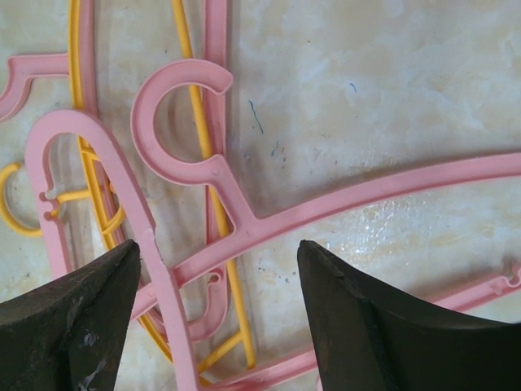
1. How far apart are the jaw tips and the pink hook near <38, 65>, in cm? Reply in plain English.
Straight-line range from the fingertips to the pink hook near <38, 65>: 21.1 centimeters.
